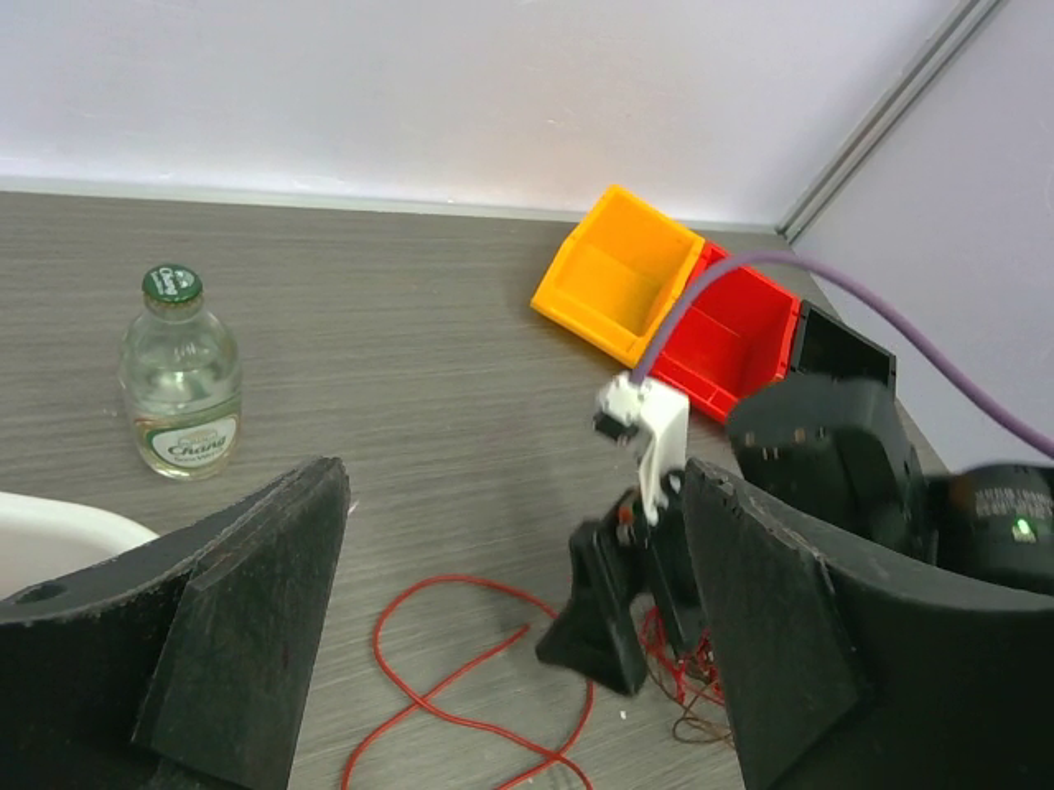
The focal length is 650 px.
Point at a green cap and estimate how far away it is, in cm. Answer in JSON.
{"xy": [170, 283], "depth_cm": 33.0}
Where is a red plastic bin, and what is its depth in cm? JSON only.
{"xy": [730, 344], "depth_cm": 73.4}
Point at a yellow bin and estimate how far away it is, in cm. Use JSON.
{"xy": [620, 270], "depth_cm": 74.4}
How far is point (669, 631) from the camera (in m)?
0.352
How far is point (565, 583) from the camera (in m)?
0.490
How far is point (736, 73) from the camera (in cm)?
71.4
